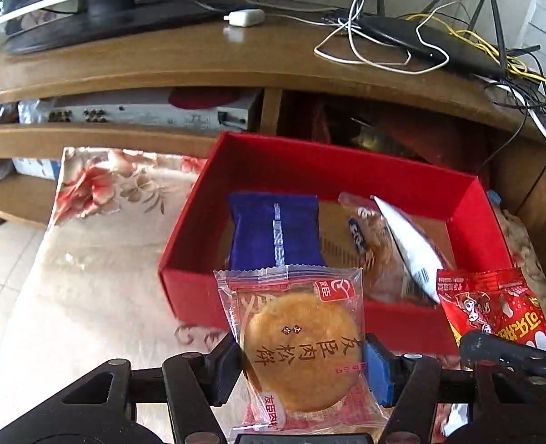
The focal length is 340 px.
Of the wooden TV stand @ (169, 73) and the red bag @ (494, 309), the one farther from the camera is the wooden TV stand.
The Euclidean distance from the red bag @ (494, 309) to the wooden TV stand @ (169, 73) measures 33.9 cm.
From the look of it, the white-and-silver bag @ (409, 246) is 28.5 cm from the camera.
Of the two, the blue packet @ (276, 232) and the red box @ (305, 164), the one nearest the camera is the blue packet.
In the real scene, the white-and-silver bag @ (409, 246) and the spot at (58, 200) are separated by 40.9 cm, point to point.
